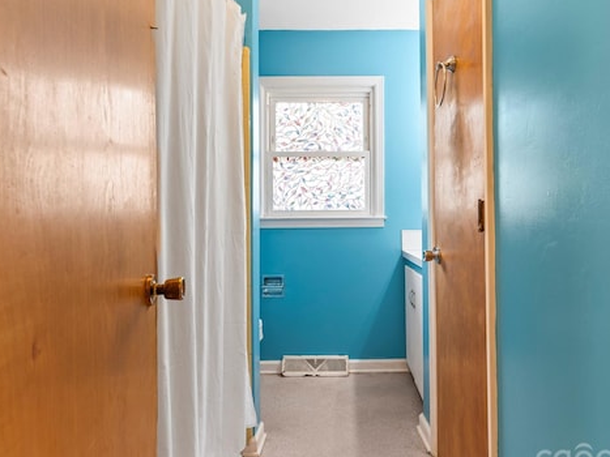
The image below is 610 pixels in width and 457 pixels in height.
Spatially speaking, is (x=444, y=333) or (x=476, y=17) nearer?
(x=476, y=17)

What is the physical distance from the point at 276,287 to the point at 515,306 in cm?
226

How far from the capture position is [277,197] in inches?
128

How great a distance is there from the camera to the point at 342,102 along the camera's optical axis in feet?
10.6

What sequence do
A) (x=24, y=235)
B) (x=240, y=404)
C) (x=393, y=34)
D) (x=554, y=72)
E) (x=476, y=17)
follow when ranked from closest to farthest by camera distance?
(x=24, y=235), (x=554, y=72), (x=476, y=17), (x=240, y=404), (x=393, y=34)

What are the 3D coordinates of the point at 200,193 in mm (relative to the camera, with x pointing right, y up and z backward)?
(-301, 102, -1373)

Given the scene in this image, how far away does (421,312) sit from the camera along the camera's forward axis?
247 cm

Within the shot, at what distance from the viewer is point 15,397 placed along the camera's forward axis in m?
0.56

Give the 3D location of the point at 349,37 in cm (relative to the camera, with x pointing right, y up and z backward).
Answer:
(32, 134, -316)

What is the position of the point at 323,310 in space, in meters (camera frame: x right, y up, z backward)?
(0.13, -0.56, -3.18)

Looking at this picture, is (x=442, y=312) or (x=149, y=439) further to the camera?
(x=442, y=312)

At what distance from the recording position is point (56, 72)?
0.64 metres

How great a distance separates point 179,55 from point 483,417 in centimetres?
127

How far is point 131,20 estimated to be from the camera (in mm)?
872

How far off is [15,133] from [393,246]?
2.76 meters

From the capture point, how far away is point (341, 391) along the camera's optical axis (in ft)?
9.14

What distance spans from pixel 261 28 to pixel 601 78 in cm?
281

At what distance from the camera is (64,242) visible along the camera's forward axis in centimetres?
66

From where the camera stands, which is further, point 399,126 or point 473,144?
point 399,126

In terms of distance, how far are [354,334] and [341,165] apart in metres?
1.19

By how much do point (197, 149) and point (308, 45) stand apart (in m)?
2.13

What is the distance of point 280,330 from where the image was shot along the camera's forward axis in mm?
3196

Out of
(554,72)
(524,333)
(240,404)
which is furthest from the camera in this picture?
(240,404)
